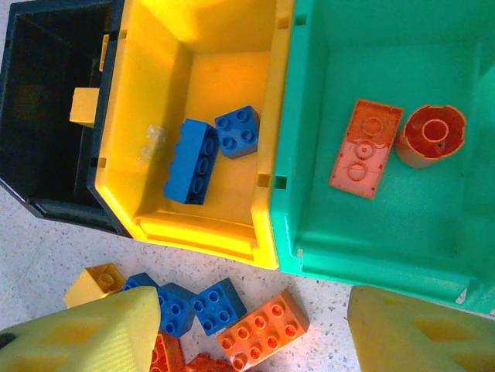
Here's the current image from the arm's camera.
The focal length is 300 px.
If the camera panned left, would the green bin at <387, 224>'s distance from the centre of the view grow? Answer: yes
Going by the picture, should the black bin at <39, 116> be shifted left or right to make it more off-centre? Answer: left
